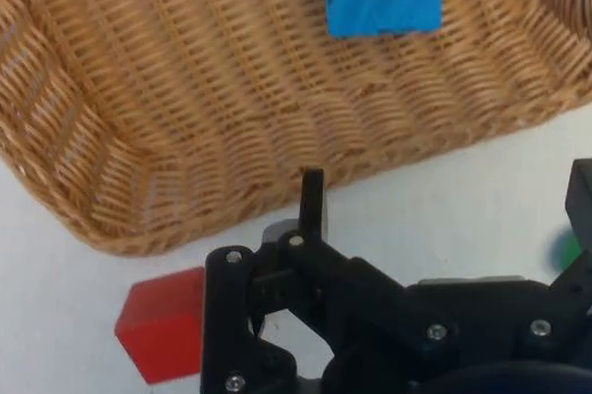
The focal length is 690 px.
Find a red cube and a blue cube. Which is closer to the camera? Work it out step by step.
Red cube: at (163, 322), depth: about 41.2 cm
Blue cube: at (382, 9), depth: about 29.7 cm
Depths: 29.7 < 41.2
Closer to the camera: blue cube
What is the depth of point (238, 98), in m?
0.370
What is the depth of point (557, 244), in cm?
44.8
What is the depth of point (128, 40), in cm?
35.3
